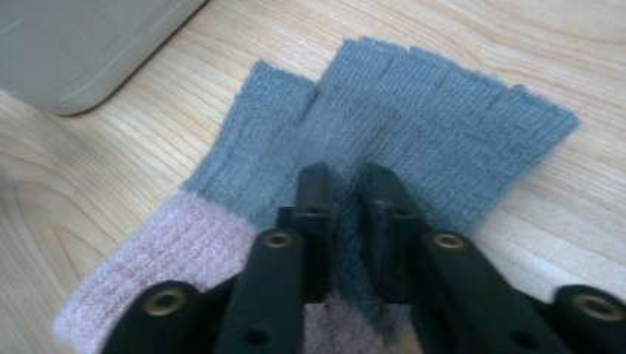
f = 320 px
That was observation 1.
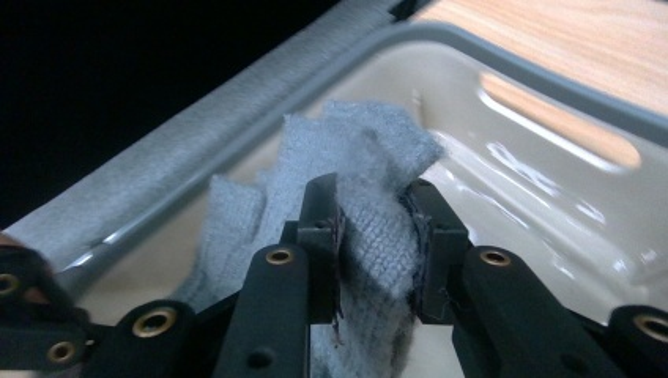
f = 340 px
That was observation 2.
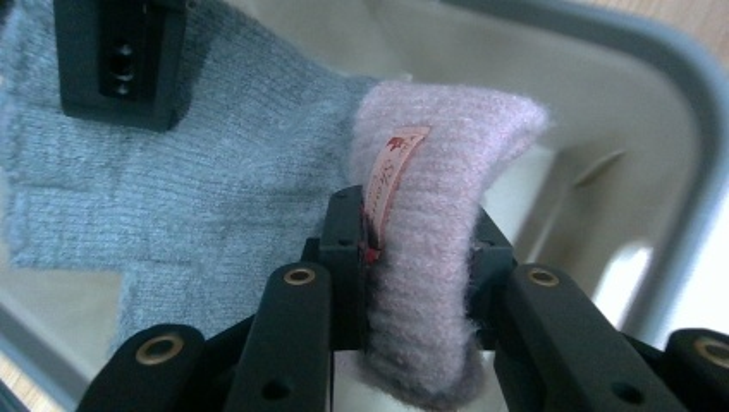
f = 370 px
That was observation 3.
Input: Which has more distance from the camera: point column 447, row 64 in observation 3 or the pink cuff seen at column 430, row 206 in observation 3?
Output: point column 447, row 64 in observation 3
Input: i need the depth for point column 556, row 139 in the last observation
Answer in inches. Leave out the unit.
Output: 6.8
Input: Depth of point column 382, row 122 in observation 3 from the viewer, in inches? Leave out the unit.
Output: 4.5
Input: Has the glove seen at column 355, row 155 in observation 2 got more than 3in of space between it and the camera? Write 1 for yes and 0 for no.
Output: 1
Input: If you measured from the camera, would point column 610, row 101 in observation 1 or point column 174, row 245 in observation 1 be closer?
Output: point column 174, row 245 in observation 1
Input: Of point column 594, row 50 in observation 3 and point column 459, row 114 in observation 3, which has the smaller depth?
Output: point column 459, row 114 in observation 3
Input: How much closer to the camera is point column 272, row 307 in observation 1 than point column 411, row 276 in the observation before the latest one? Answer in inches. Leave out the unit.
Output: 1.3
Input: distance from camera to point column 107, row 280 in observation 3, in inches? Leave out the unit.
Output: 8.4
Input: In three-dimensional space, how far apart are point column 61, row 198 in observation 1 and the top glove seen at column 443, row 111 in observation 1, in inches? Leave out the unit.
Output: 6.9
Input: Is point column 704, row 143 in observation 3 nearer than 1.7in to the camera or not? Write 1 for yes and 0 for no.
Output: 0
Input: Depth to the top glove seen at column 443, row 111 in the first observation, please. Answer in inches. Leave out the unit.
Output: 4.6
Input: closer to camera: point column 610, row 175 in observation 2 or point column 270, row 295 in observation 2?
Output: point column 270, row 295 in observation 2
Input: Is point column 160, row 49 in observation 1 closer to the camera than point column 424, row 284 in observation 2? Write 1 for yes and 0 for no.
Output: 0
